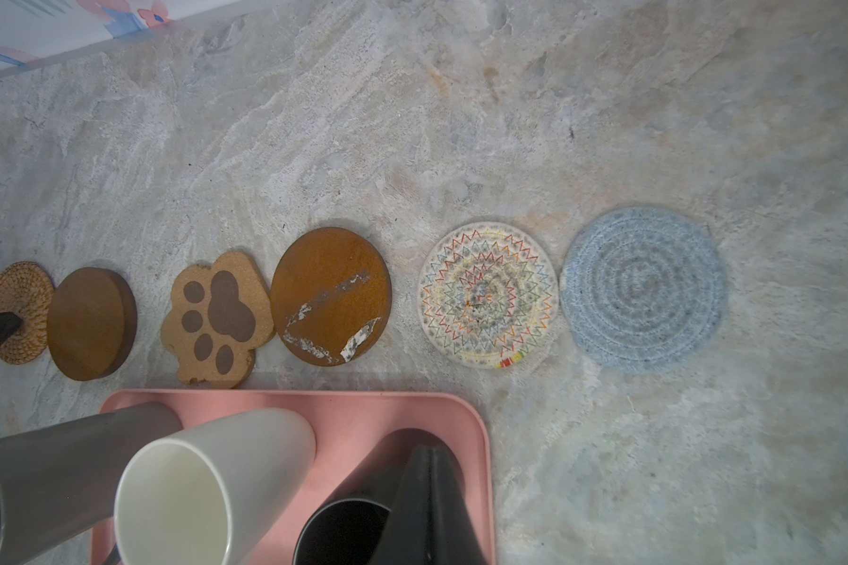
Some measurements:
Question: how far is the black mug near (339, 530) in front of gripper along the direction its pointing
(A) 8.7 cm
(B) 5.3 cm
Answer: (B) 5.3 cm

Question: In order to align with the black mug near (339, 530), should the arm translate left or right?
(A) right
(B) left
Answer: (B) left

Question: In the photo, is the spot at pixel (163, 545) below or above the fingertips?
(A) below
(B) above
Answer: (A) below

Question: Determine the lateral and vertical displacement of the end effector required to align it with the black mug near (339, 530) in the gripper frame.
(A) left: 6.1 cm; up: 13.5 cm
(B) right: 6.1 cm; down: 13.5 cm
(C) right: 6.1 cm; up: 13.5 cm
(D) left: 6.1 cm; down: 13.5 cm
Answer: (D) left: 6.1 cm; down: 13.5 cm

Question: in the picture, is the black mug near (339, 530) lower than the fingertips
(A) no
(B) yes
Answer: (B) yes

